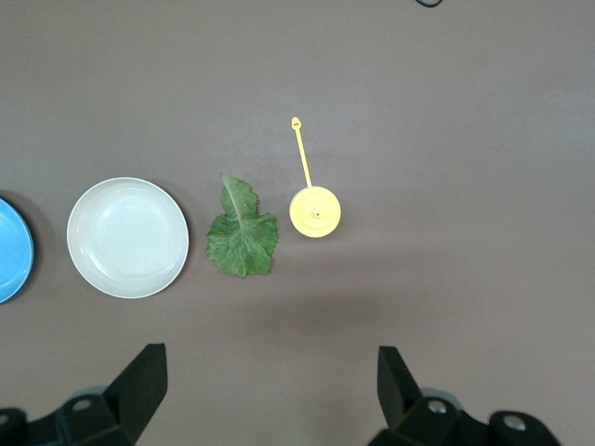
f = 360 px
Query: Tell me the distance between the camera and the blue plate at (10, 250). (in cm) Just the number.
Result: 59.4
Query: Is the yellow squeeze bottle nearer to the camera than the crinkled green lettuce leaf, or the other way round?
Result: yellow squeeze bottle
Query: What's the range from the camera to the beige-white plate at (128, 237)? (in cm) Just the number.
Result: 59.7
